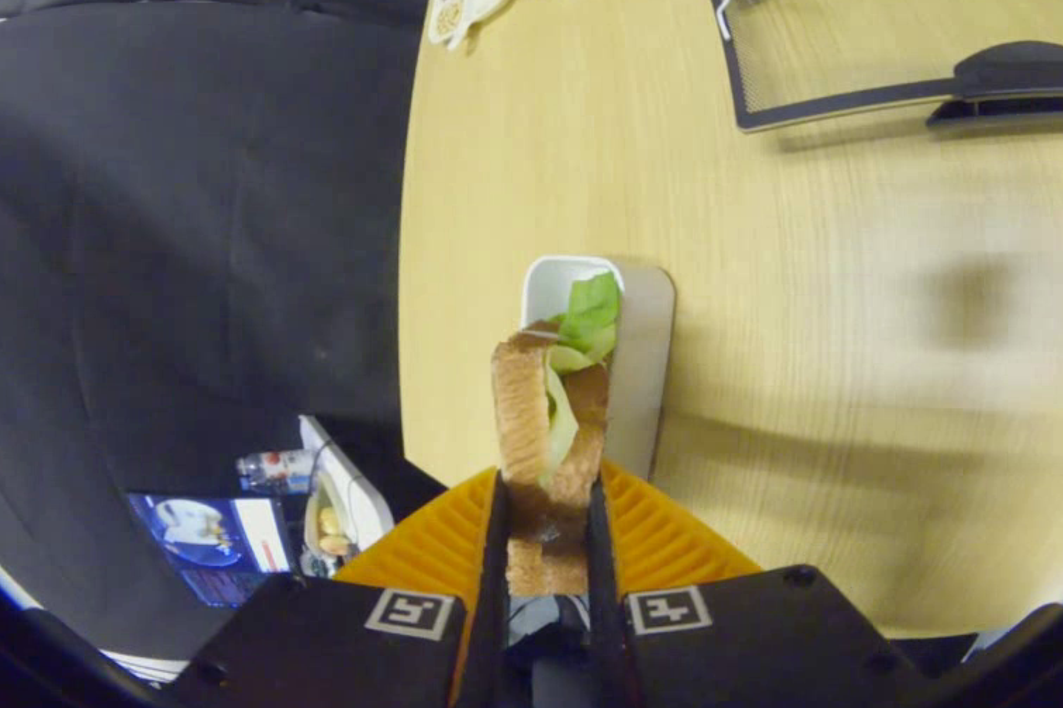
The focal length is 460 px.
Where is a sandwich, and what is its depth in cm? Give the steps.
Position in the image: (544, 427)
Endpoints: (497, 427), (604, 439)
Span in the image = sqrt((604 - 497)^2 + (439 - 427)^2) = 108 px
True span ≈ 3.1 cm
Distance from the camera = focal length * true span / span in the image = 460 * 3.1 / 108 = 13.2 cm
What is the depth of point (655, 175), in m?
0.239
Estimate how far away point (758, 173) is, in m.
0.195
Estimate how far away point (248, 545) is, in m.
0.594
